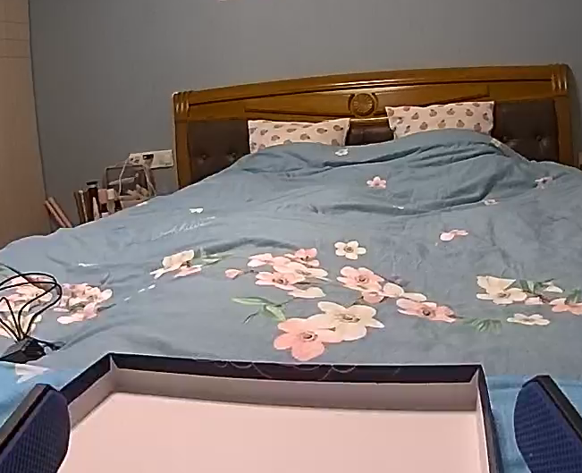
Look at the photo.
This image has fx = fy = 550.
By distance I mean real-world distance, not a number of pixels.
* **distance between the spot at pixel 20,98 and the spot at pixel 522,276:** 277 cm
* **distance between the spot at pixel 408,435 and the spot at pixel 545,304:** 53 cm
* **distance between the spot at pixel 310,169 and the spot at pixel 537,197:** 87 cm
* **the spot at pixel 408,435 camera distance:** 34 cm
* **depth separation the spot at pixel 545,304 to the spot at pixel 522,276:** 14 cm
* **the spot at pixel 310,169 compared to the spot at pixel 537,197, nearer:** the spot at pixel 537,197
* **camera range to the spot at pixel 20,98:** 273 cm
